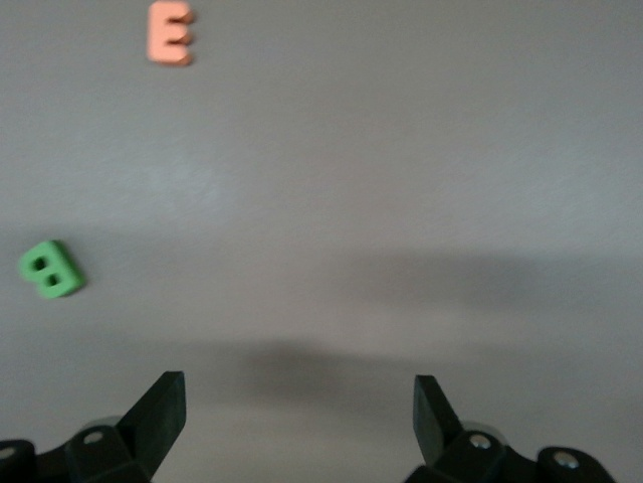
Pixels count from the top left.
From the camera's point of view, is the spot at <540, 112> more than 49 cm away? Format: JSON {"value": false}
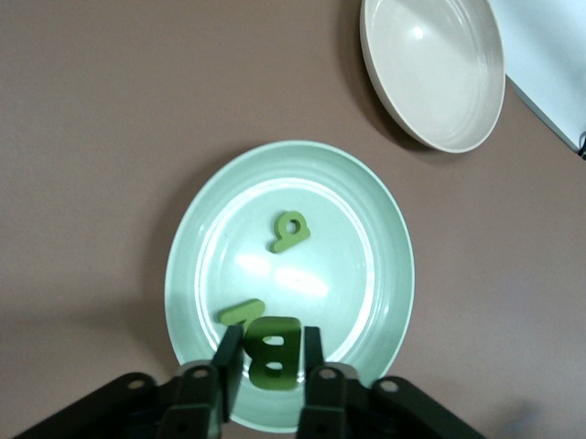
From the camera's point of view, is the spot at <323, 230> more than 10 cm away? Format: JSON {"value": true}
